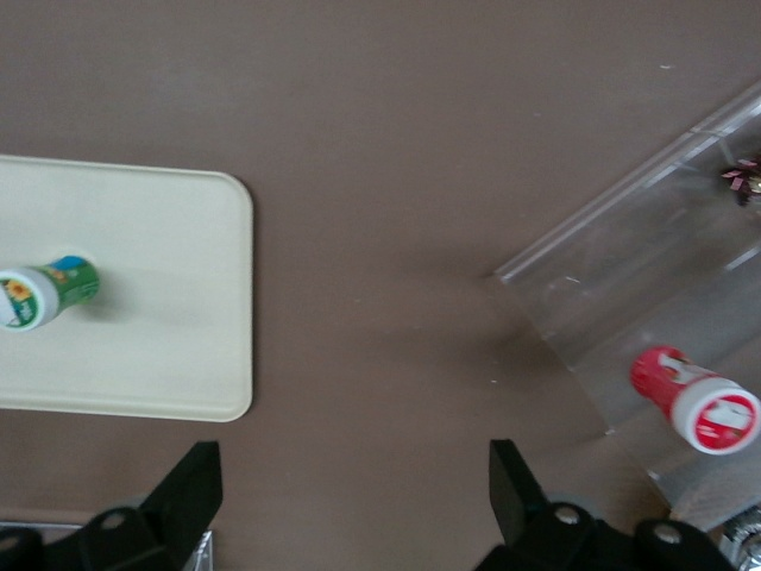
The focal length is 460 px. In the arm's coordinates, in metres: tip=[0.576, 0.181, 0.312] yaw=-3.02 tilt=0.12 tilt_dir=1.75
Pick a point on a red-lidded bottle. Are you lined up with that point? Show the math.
Red-lidded bottle: pixel (695, 403)
Spot straight below the gripper: (375, 260)
Offset right in the picture ≈ 0.230 m
Offset up in the picture ≈ -0.077 m
Picture right, in the arm's axes = (cos(yaw), sin(yaw)) = (cos(-3.02), sin(-3.02)) = (-0.993, -0.121)
Picture up, in the arm's axes = (-sin(yaw), cos(yaw)) = (0.121, -0.993)
Move = offset right × picture right + offset up × picture up = 0.230 × (-0.993, -0.121) + (-0.077) × (0.121, -0.993) = (-0.238, 0.049) m
New position = tip + move = (0.576, 0.181) + (-0.238, 0.049) = (0.338, 0.230) m
Length of the move = √((-0.238)² + 0.049²) = 0.243 m
Lined up (within 0.02 m)? 0.243 ≥ 0.02, so no
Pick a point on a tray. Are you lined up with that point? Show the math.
Tray: pixel (178, 357)
Spot straight below the gripper: (375, 260)
Offset right in the picture ≈ -0.214 m
Offset up in the picture ≈ -0.101 m
Picture right, in the arm's axes = (cos(yaw), sin(yaw)) = (cos(-3.02), sin(-3.02)) = (-0.993, -0.121)
Picture up, in the arm's axes = (-sin(yaw), cos(yaw)) = (0.121, -0.993)
Move = offset right × picture right + offset up × picture up = -0.214 × (-0.993, -0.121) + (-0.101) × (0.121, -0.993) = (0.200, 0.126) m
New position = tip + move = (0.576, 0.181) + (0.200, 0.126) = (0.776, 0.307) m
Length of the move = √(0.200² + 0.126²) = 0.236 m
Lined up (within 0.02 m)? 0.236 ≥ 0.02, so no
